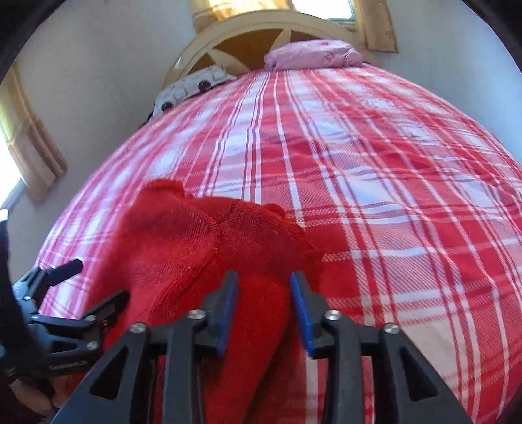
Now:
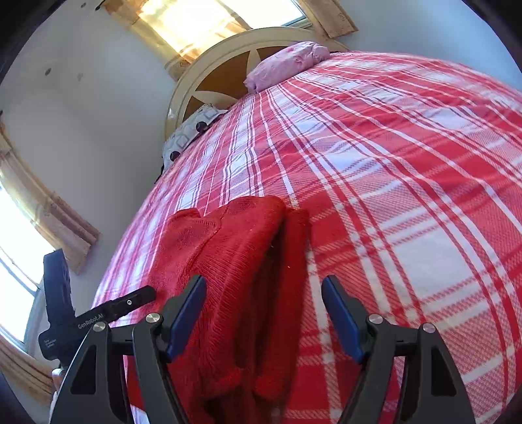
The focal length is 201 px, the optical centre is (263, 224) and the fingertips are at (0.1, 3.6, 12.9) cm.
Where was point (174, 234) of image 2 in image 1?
[147, 208]
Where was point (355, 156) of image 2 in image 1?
[380, 193]
